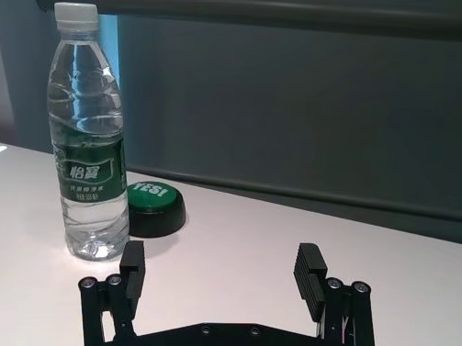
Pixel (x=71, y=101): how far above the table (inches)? It's 6.2 inches up.
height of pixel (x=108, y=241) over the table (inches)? It's 0.8 inches up.
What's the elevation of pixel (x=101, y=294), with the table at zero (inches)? It's 5.0 inches up.
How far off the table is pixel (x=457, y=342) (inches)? Its height is 0.0 inches.
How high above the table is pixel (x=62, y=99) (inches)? Its height is 6.2 inches.
